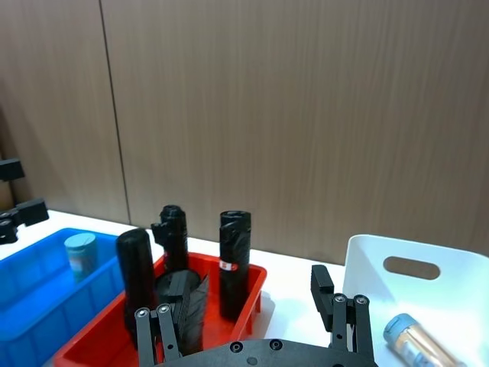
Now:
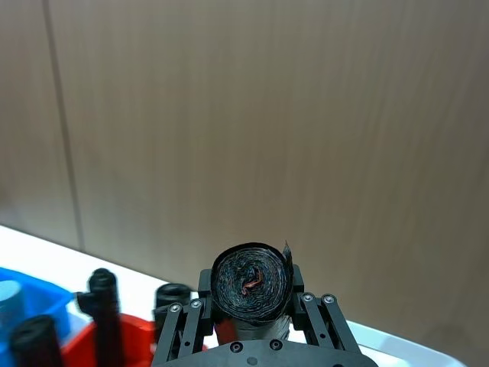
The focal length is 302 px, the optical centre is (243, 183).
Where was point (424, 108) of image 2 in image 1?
[429, 46]
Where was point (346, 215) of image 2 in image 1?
[371, 151]
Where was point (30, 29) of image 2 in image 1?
[88, 27]
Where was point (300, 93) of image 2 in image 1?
[324, 49]
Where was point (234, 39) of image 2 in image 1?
[265, 11]
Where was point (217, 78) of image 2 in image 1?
[252, 46]
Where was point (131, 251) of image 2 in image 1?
hidden
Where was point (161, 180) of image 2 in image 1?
[205, 144]
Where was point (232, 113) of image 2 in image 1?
[266, 75]
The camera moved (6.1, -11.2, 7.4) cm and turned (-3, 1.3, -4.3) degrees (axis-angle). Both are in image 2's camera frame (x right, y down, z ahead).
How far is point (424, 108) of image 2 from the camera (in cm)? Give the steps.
Same point in image 1: (429, 46)
Lens distortion: small
Corrected for the turn = (429, 46) rotated by (3, -1.3, 4.3) degrees = (434, 43)
Parallax in y = 43 - 108 = -65 px
Pixels from centre = 43 - 183 = -140 px
Depth = (focal length * move down - pixels from centre * move ahead) / parallax = (302 * (-11.2) - (-140) * 7.4) / (-65) = (-3382.4 - (-1036)) / (-65) = -2346.4 / (-65) = 36.1 cm
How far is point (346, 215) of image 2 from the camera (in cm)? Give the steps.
Same point in image 1: (371, 151)
Lens distortion: small
Corrected for the turn = (371, 151) rotated by (3, -1.3, 4.3) degrees = (366, 145)
Parallax in y = 145 - 215 = -70 px
Pixels from centre = 145 - 183 = -38 px
Depth = (focal length * move down - pixels from centre * move ahead) / parallax = (302 * (-11.2) - (-38) * 7.4) / (-70) = (-3382.4 - (-281.2)) / (-70) = -3101.2 / (-70) = 44.3 cm
